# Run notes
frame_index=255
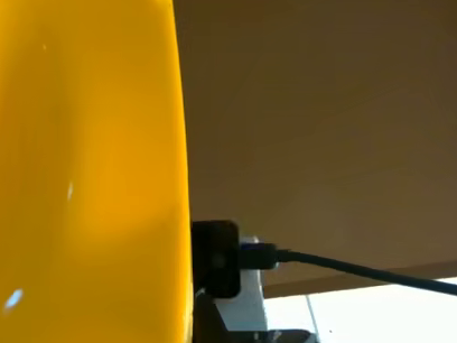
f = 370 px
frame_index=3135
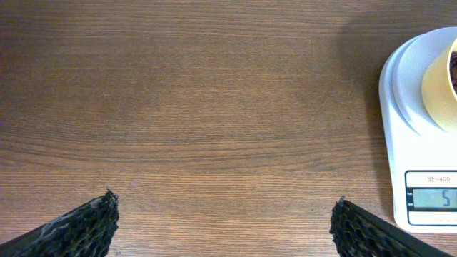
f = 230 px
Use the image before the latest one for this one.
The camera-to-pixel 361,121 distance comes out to 616 mm.
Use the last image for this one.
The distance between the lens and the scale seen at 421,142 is 242 mm.
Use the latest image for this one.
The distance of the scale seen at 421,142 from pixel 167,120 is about 280 mm.
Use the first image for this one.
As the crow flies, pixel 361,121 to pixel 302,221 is 190 mm.
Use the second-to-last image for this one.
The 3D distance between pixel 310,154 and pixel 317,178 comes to 43 mm.
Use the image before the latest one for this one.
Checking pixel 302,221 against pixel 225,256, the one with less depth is pixel 225,256.
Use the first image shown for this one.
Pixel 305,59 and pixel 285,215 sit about 264 mm from each other.
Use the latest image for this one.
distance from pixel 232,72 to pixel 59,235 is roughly 254 mm
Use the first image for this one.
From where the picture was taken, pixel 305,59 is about 626 mm away.
